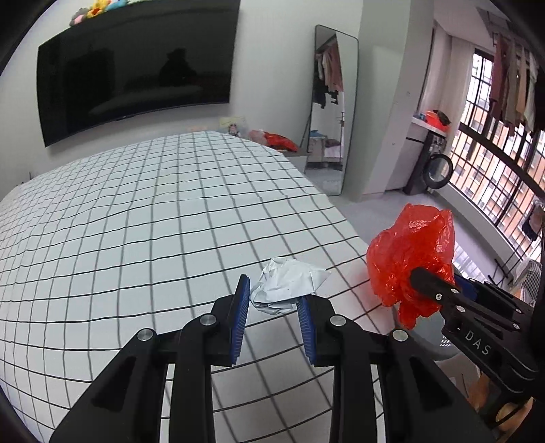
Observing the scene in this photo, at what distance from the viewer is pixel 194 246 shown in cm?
26.3

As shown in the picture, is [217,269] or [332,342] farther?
[217,269]

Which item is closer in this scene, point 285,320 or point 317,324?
point 317,324

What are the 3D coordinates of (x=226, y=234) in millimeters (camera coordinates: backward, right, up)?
(-287, -65, -9)

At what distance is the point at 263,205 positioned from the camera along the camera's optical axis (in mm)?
345

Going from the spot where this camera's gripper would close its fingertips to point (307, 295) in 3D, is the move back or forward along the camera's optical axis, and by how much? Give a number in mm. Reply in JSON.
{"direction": "back", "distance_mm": 31}

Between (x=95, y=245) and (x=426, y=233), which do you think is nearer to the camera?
(x=426, y=233)

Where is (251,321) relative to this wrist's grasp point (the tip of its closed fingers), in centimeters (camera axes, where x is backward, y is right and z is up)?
(-6.8, -2.2, -6.1)

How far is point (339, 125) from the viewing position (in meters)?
1.493

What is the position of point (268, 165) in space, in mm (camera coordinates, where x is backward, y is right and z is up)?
(-463, -11, 143)

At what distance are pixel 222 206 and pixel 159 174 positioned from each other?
0.193 meters

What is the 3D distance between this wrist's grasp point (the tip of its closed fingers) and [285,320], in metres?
0.098

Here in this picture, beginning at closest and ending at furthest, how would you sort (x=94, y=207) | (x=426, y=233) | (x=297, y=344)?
1. (x=426, y=233)
2. (x=297, y=344)
3. (x=94, y=207)

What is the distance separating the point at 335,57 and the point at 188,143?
1.432 meters

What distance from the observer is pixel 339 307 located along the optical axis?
0.221 m

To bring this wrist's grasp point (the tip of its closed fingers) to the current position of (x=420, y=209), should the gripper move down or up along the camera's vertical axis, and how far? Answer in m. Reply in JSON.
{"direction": "up", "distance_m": 0.052}

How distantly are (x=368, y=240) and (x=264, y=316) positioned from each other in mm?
1426

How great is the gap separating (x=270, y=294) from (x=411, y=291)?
131 mm

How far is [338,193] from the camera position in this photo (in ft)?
6.077

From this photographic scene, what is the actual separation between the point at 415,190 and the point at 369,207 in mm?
950

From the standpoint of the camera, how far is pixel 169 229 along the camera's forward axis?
0.279m

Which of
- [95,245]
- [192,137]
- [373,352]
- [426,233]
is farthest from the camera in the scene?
[192,137]

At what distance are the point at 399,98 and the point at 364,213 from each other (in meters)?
1.033

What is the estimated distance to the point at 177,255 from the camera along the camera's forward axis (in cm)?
24.9

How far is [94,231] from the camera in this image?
251 mm

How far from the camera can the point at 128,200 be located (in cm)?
31.8

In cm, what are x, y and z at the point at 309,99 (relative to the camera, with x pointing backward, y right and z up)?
(-138.4, 27.9, 99.8)
